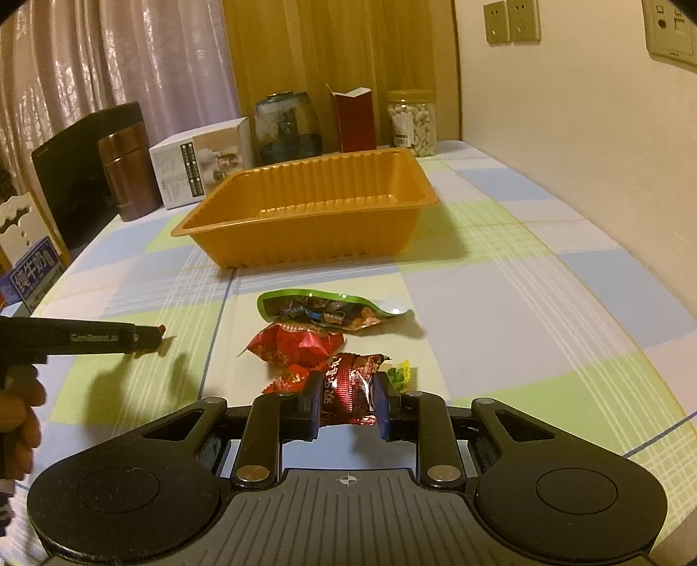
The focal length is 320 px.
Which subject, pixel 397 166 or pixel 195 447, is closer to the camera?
pixel 195 447

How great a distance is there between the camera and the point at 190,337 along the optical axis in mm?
270

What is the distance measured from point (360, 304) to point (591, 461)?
192 millimetres

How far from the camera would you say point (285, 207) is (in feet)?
1.52

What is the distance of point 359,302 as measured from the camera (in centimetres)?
23.4

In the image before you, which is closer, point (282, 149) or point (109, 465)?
point (109, 465)

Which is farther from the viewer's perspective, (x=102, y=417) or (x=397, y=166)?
(x=397, y=166)

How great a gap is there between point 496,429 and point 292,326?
16.1cm

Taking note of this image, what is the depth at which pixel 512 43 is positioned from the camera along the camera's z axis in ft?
1.22

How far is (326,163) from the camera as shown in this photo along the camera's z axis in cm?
43.6

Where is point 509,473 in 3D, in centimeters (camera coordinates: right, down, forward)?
(3.2, 3.4, 5.3)

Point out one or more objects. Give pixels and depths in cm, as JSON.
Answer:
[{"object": "dark red snack packet", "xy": [348, 385], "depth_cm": 13.4}]

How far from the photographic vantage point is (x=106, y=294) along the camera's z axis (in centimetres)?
34.8

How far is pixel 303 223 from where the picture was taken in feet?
0.96

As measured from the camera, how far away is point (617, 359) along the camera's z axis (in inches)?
7.20

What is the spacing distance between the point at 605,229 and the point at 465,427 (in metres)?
0.41

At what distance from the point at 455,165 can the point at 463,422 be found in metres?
0.56

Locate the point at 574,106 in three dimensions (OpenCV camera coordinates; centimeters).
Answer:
(31.2, -26.7, 30.7)
